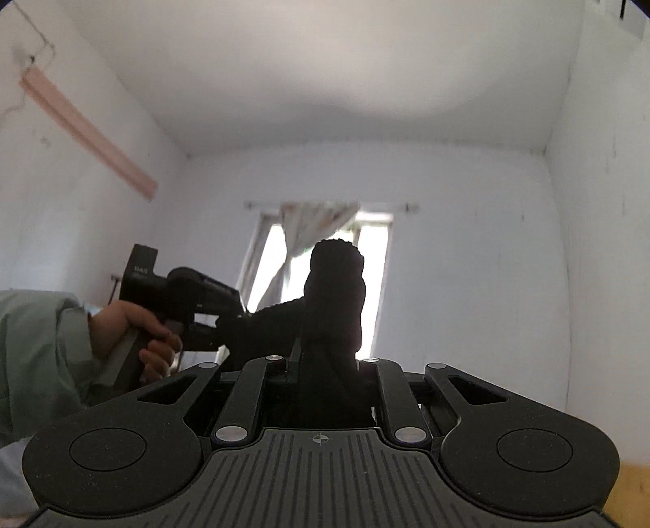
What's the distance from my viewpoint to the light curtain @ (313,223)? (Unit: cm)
Roughly 187.2 cm.

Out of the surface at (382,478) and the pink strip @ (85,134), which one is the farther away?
The pink strip @ (85,134) is further.

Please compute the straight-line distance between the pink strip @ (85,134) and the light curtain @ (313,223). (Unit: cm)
It comes to 191.2 cm.

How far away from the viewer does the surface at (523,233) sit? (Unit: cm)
Somewhere near 146.7 cm.

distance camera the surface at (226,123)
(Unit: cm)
The surface at (226,123) sits about 216.2 cm away.

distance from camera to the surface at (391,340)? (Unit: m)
It's about 1.514 m away.

